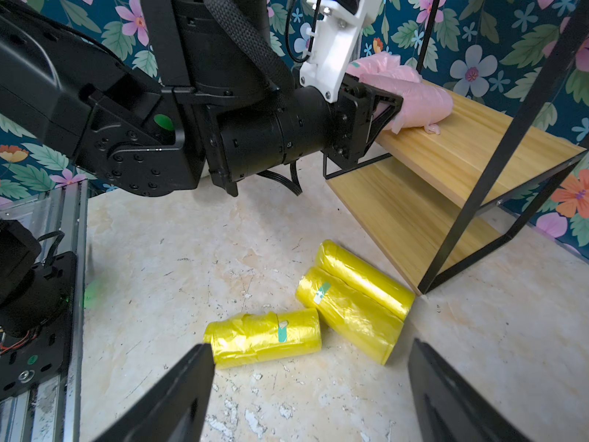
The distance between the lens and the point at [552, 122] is 39.2 cm.
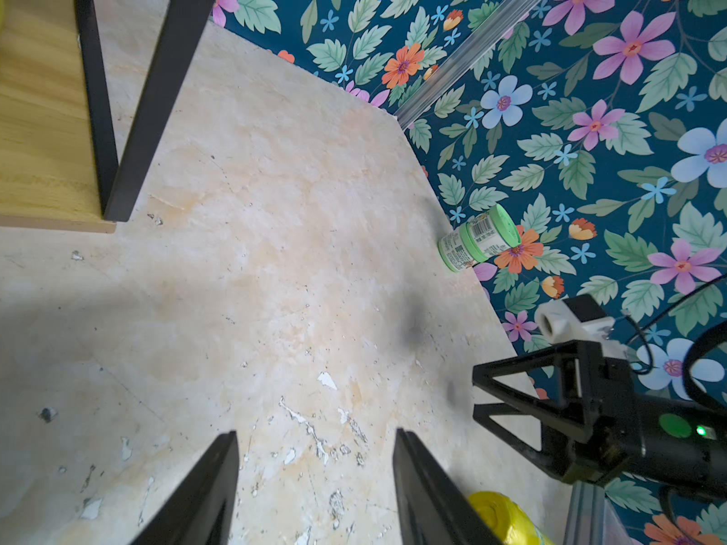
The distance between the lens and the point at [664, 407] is 24.1 cm.
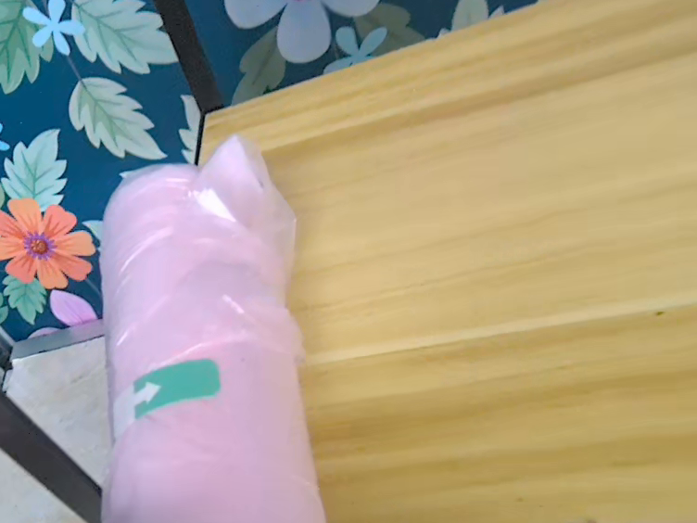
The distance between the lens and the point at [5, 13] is 34.2 cm.
